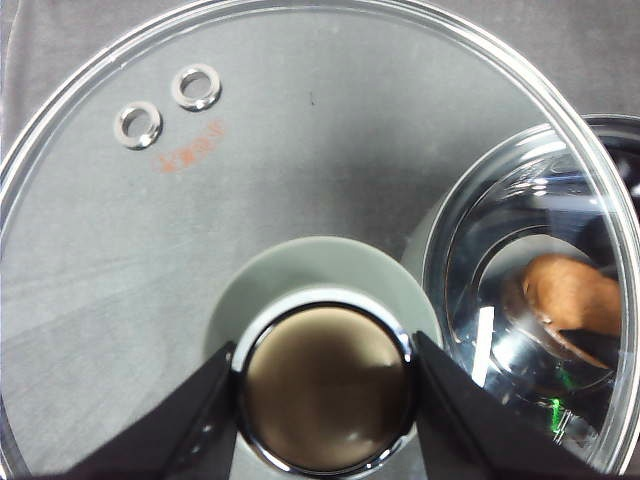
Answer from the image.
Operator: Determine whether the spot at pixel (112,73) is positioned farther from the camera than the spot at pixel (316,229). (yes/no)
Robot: No
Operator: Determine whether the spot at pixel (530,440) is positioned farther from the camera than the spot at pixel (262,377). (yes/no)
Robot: No
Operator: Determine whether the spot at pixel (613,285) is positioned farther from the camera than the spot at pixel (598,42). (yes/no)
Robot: No
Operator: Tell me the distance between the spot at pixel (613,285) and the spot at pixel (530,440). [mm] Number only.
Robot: 298
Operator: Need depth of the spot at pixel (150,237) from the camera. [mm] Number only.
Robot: 446
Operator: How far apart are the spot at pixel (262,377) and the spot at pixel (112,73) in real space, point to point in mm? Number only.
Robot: 154
